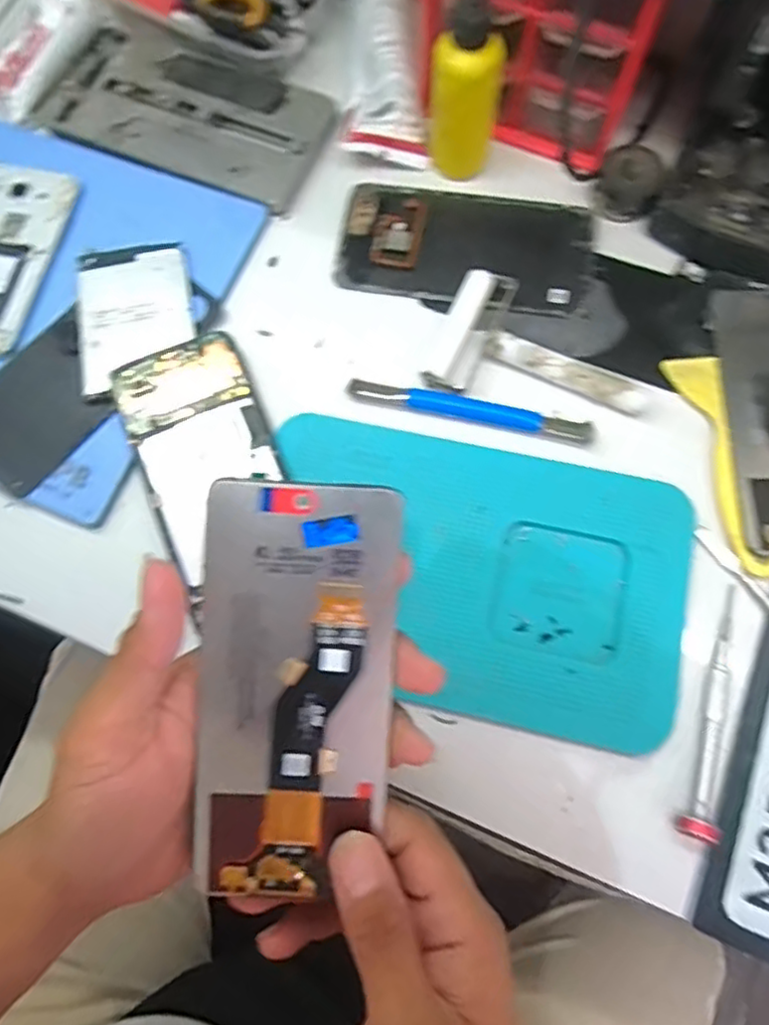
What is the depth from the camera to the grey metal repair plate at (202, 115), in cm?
42.3
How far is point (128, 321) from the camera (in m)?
0.38
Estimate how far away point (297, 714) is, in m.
0.24
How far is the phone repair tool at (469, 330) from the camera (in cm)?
37.0
